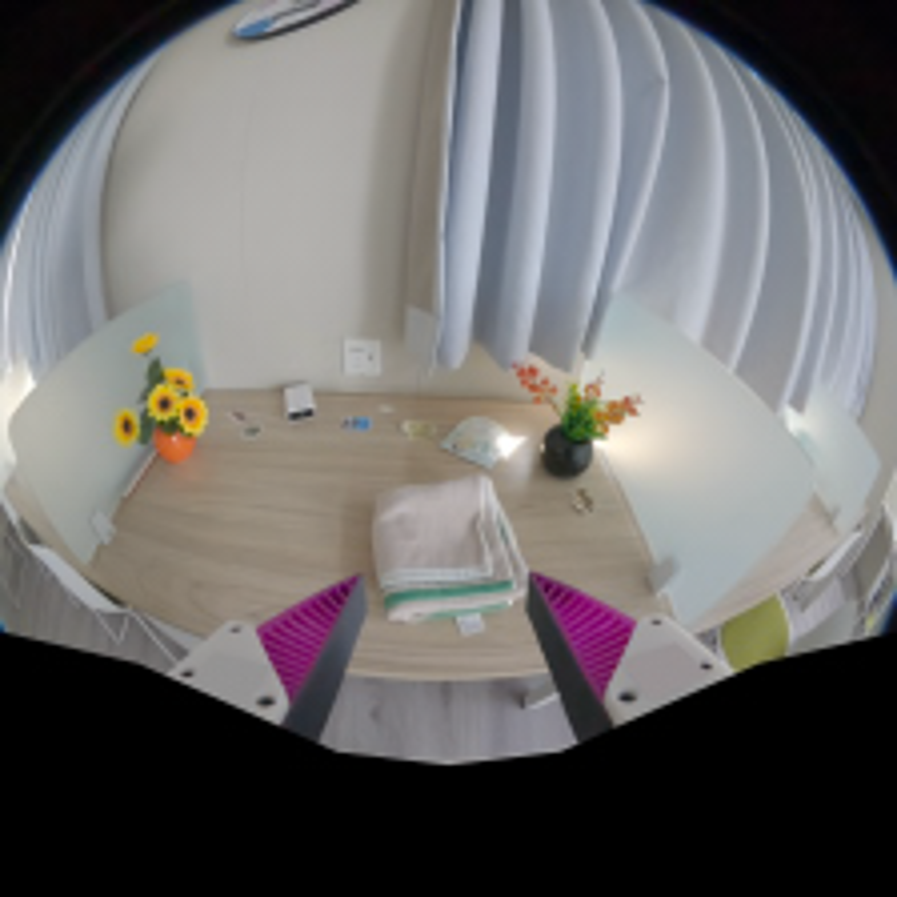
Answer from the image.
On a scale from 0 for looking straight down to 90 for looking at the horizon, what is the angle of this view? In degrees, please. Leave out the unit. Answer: 50
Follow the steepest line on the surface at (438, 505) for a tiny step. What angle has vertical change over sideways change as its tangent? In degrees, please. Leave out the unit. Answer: 21
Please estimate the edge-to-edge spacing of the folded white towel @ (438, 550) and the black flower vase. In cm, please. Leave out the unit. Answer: 17.1
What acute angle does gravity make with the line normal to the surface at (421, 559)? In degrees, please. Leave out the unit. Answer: 7
